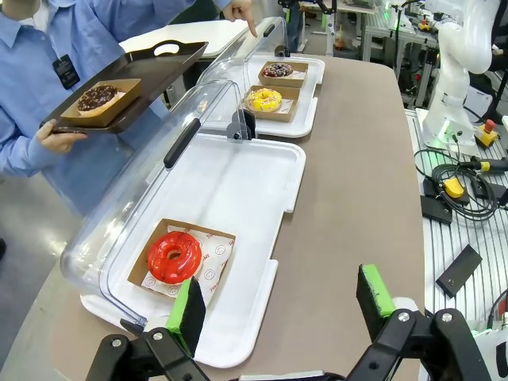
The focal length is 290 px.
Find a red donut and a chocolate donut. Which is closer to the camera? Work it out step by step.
Red donut: pixel (175, 257), depth ≈ 44.6 cm
Chocolate donut: pixel (275, 69), depth ≈ 83.3 cm
Compare the depths: 44.6 < 83.3
Closer: red donut
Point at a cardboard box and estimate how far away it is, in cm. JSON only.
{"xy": [298, 67], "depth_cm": 88.1}
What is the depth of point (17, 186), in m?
1.95
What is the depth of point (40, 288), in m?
1.33
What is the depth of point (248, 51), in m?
0.58
